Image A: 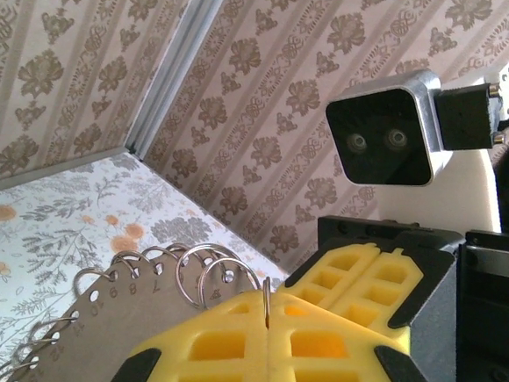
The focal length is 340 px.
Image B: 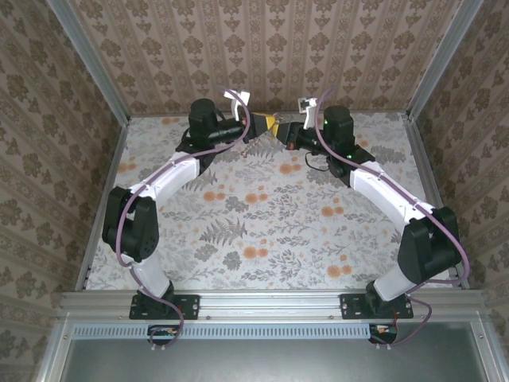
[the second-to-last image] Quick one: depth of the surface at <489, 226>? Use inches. Roughly 5.6 inches from the viewpoint.
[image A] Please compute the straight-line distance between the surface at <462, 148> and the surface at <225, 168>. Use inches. About 25.4 inches apart.
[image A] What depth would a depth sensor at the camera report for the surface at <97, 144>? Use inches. Close to 26.9 inches.
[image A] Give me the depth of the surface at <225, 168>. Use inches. Somewhere near 29.6 inches.
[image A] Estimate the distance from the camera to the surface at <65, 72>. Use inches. Estimated at 19.4 inches.
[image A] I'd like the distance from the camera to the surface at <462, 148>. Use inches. Its depth is about 4.9 inches.
